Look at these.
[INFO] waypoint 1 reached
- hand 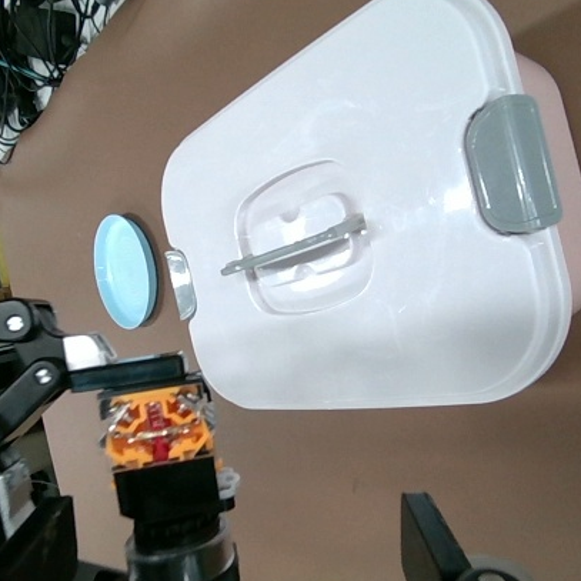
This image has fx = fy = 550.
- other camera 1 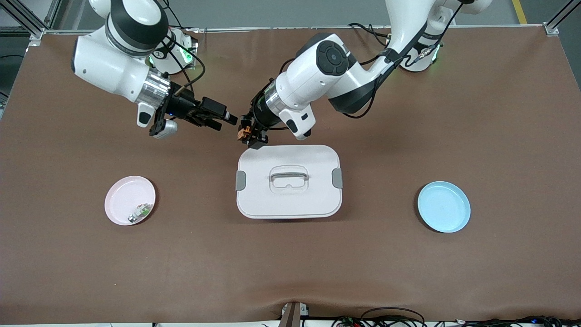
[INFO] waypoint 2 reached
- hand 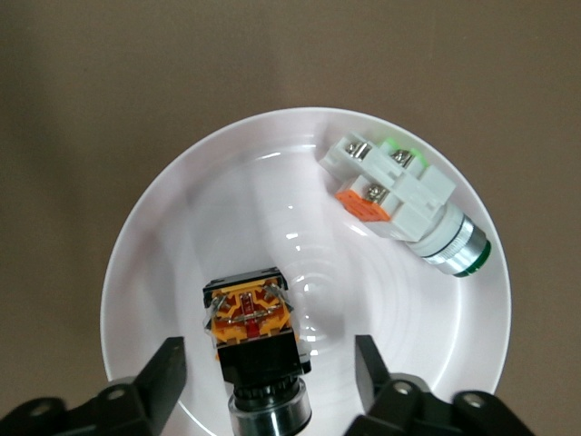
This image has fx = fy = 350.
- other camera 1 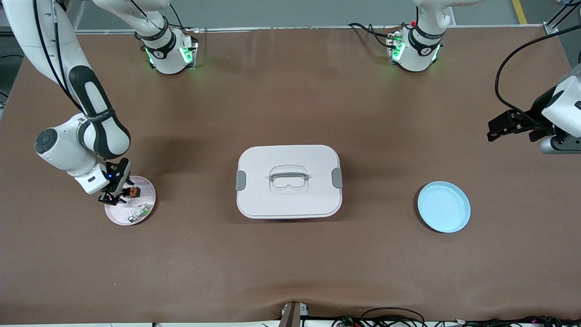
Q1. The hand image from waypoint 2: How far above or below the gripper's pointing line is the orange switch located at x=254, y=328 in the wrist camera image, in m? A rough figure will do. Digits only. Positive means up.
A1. +0.02

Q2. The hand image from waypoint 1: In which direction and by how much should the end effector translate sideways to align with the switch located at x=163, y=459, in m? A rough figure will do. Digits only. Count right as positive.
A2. -0.02

